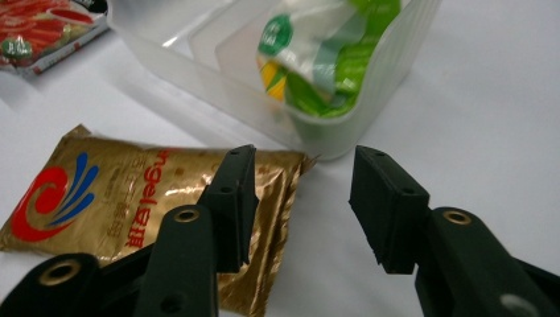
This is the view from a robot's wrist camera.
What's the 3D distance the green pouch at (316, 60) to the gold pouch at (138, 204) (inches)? roughly 4.8 inches
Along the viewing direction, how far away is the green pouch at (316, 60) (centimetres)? roughly 13.5 centimetres
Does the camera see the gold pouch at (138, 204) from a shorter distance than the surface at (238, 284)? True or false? false
